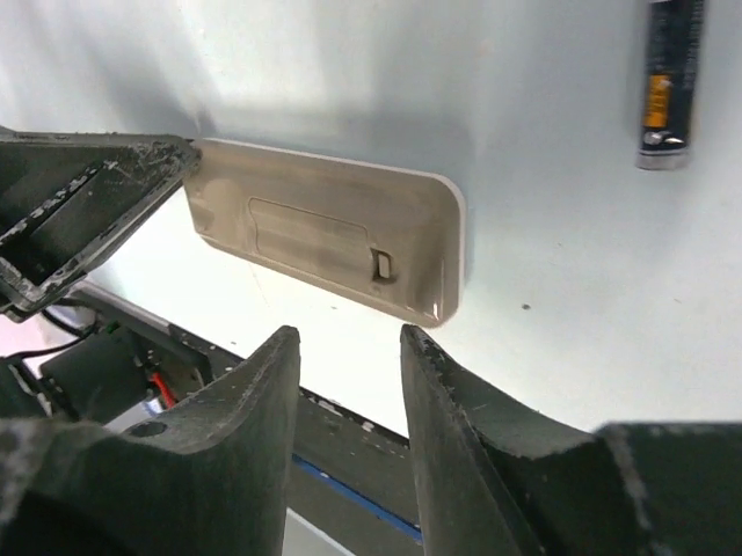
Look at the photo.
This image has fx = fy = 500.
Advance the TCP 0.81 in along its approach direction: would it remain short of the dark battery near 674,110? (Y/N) N
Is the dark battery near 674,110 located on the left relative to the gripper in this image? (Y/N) N
